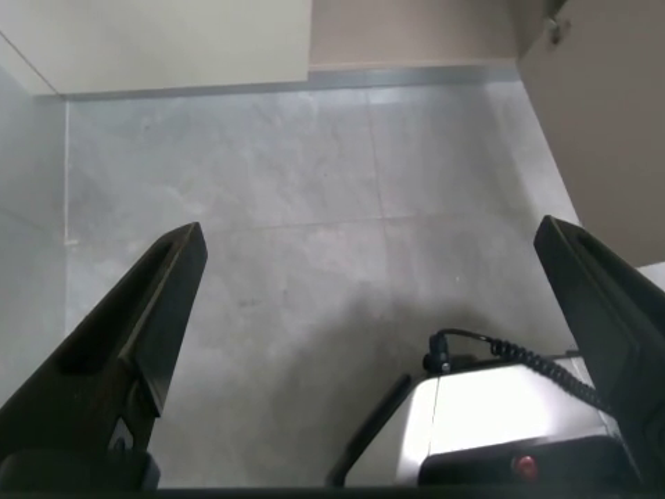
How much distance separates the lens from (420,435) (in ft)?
1.725

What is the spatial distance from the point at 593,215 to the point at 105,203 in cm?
81.1

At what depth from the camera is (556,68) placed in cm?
69.9

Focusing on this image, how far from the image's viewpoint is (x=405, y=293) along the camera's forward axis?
2.619ft

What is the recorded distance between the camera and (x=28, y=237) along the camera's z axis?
26.21 inches

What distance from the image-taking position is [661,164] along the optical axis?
0.567 meters

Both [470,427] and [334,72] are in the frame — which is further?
[334,72]

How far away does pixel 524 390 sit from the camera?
54.2cm

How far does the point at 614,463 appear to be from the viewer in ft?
1.766

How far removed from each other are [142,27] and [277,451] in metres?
0.655

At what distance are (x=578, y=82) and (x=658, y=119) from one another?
145mm

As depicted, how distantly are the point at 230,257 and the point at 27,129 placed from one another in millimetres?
358

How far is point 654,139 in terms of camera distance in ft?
1.858

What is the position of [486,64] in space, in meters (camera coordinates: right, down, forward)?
(0.270, -0.324, 0.783)

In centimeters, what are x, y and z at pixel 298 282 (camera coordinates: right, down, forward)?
(-6.0, 5.7, 78.6)

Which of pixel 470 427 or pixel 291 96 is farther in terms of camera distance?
pixel 291 96

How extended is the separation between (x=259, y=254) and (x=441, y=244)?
0.329 meters

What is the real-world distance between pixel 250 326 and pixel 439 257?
0.359 m

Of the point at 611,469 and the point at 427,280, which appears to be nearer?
the point at 611,469

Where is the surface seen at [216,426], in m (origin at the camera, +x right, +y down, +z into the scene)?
(-0.189, 0.288, 0.728)

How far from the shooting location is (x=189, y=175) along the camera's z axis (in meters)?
0.807
